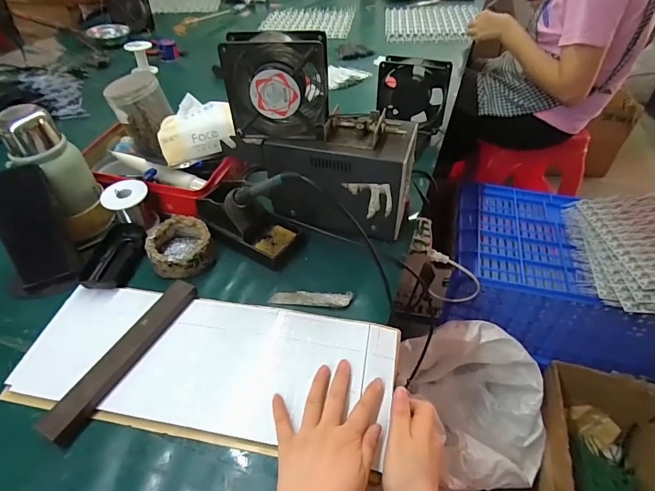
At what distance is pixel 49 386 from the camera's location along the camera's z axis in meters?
0.433

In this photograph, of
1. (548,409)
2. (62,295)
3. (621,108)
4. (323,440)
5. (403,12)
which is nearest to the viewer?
(323,440)

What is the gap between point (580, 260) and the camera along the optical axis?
939mm

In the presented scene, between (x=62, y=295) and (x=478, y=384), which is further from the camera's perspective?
(x=478, y=384)

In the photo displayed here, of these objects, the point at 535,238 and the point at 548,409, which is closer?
the point at 548,409

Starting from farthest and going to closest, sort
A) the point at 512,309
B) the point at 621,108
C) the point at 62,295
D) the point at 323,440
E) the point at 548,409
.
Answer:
the point at 621,108 → the point at 512,309 → the point at 548,409 → the point at 62,295 → the point at 323,440

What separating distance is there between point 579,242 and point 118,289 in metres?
0.949

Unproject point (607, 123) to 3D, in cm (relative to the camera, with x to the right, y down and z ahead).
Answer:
(107.5, -46.9, 162.2)

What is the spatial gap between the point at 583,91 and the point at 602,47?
0.095 metres

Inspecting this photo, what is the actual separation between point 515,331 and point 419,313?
224 mm

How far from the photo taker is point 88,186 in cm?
57.5

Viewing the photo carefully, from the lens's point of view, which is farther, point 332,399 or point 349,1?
point 349,1

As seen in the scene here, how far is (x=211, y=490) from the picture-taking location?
367 mm

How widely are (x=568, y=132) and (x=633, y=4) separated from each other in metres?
0.318

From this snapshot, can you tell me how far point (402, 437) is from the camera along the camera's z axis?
390mm

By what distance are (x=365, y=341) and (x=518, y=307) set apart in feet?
2.056

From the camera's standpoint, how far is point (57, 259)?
55.3 cm

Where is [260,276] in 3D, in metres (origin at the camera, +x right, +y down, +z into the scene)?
(-0.091, 0.042, 0.551)

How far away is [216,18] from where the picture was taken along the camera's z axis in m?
1.331

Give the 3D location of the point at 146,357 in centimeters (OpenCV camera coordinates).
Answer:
(-20.6, 12.7, 46.0)

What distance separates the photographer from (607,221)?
95.7 centimetres

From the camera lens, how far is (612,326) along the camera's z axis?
927 mm

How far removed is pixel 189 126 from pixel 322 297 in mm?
326
